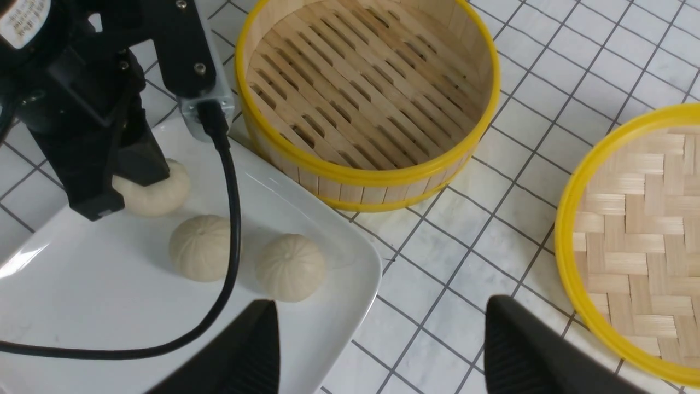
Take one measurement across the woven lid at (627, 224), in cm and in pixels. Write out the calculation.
True size ≈ 18.4 cm
Opposite edges: (627, 123), (627, 360)
Size in pixels = 360 - 123 = 237 px
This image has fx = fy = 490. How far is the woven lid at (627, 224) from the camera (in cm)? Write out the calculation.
Distance from the camera = focal length · true size / size in pixels = 490 · 18.4 / 237 = 38.0 cm
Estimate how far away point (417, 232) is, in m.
0.421
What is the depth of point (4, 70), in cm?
21.3
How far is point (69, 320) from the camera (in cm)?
37.0
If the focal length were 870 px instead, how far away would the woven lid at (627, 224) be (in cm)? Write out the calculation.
Distance from the camera = focal length · true size / size in pixels = 870 · 18.4 / 237 = 67.5 cm
